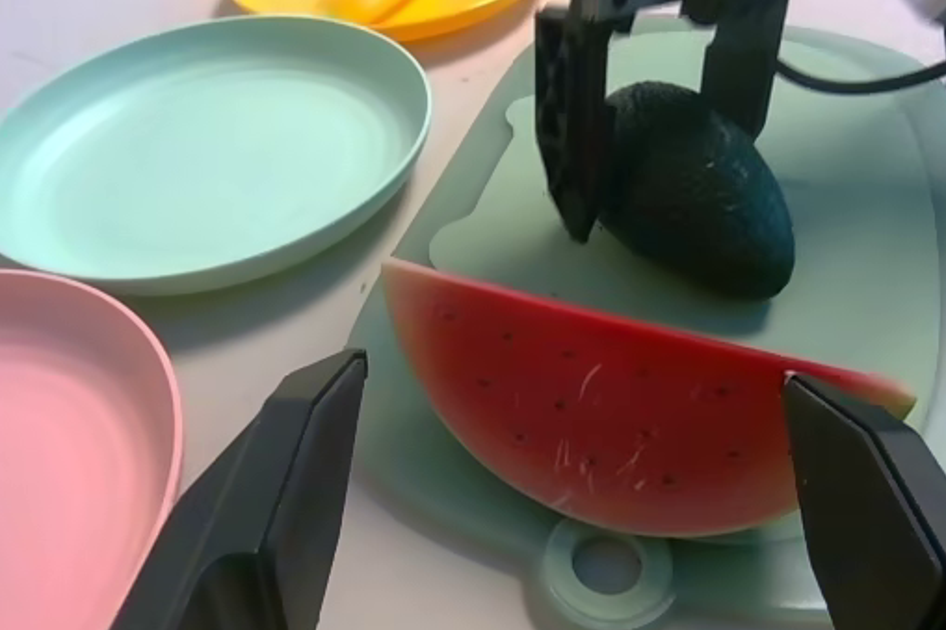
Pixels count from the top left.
[request] Grasp planning: width of the avocado?
[reply] 6.8 cm
[request] The avocado vs the watermelon wedge, which is nearer the lens?
[reply] the watermelon wedge
[request] Could you estimate how far the mint green plate at pixel column 205, row 155 is from the camera?
[reply] 34.5 cm
